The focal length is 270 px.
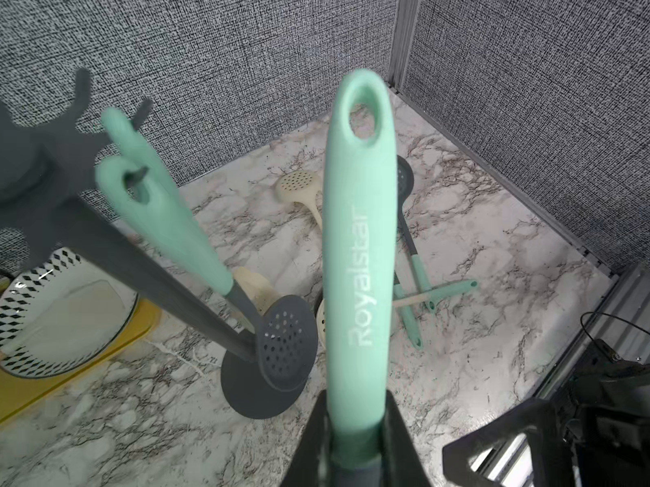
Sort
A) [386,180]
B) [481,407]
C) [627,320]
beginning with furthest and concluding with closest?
[627,320] > [481,407] > [386,180]

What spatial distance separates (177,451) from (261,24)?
66.7 centimetres

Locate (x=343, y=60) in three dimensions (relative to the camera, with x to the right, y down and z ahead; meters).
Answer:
(0.049, -0.413, 0.661)

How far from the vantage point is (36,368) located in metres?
0.432

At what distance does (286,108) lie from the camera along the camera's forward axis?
65.8cm

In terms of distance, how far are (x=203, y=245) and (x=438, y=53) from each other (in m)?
0.745

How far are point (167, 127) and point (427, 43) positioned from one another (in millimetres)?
619

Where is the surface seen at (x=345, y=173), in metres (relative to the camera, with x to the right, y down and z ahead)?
(0.005, -0.014, 0.060)

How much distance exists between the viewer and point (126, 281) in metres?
0.160

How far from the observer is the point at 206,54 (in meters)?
0.503

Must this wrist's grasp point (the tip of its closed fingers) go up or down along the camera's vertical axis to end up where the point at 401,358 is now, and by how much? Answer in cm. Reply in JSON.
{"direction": "down", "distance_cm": 12.9}

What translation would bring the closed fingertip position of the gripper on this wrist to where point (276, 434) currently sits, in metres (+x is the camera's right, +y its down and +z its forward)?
(-0.078, 0.211, 0.310)

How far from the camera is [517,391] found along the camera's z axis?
16.27 inches

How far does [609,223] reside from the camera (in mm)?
516

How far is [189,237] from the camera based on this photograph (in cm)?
14.0

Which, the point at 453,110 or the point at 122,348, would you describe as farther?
the point at 453,110

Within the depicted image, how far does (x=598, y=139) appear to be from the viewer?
0.468 m

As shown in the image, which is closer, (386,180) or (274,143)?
(386,180)

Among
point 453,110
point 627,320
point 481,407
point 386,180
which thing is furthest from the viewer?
point 453,110

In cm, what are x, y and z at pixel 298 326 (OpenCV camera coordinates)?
(-3.1, 9.9, 34.7)

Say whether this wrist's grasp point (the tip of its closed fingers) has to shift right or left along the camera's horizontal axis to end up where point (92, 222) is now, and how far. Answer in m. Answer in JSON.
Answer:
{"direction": "left", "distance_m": 0.109}

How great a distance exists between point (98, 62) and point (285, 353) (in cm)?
47.5

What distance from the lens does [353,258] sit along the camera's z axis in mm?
60

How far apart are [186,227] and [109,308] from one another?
0.459 metres

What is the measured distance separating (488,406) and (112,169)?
52.4 cm

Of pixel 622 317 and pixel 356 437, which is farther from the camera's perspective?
pixel 622 317

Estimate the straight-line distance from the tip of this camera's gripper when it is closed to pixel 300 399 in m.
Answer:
0.375
